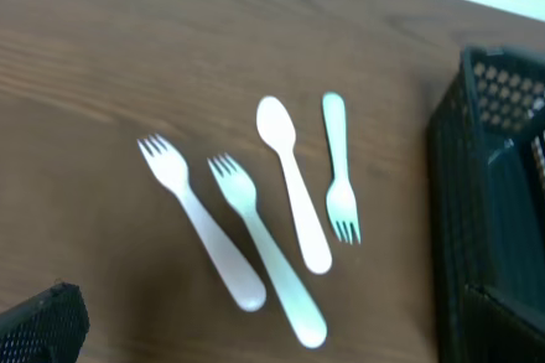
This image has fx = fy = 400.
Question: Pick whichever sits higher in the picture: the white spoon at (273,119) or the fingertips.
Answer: The white spoon at (273,119).

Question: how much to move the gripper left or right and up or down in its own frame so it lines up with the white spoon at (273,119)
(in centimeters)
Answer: Right: 0.5 cm / down: 5.3 cm.

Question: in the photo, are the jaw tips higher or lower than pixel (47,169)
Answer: Lower.

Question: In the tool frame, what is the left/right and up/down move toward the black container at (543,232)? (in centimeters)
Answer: Right: 24.8 cm / down: 14.2 cm.

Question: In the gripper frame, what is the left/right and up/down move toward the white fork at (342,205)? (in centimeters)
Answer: Right: 6.1 cm / down: 10.5 cm.

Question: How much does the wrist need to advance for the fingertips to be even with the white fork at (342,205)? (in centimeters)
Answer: 21.3 cm.

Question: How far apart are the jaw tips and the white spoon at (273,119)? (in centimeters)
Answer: 28.0 cm.

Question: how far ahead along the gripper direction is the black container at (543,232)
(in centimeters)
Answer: 22.6 cm.

